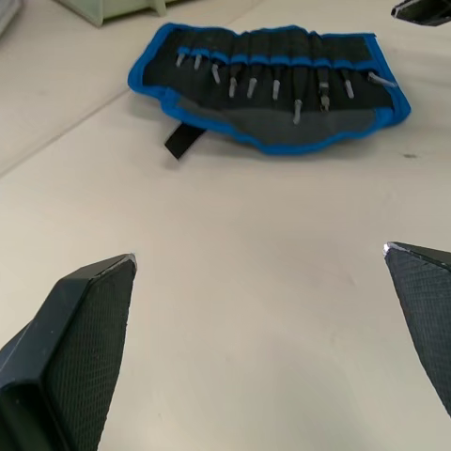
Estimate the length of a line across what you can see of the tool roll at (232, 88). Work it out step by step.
Real size ~ 20.2 cm
Edges: (135, 91), (397, 85)
Apparent size = sqrt((397 - 135)**2 + (91 - 85)**2) = 262 px
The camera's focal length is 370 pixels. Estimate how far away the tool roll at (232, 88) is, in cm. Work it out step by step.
Distance from the camera = focal length * real size / apparent size = 370 * 20.2 / 262 = 28.5 cm
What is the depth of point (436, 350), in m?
0.079
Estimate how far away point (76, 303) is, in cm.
6.7
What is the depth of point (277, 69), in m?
0.301
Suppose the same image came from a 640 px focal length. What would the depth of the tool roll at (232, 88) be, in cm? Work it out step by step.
Distance from the camera = focal length * real size / apparent size = 640 * 20.2 / 262 = 49.3 cm
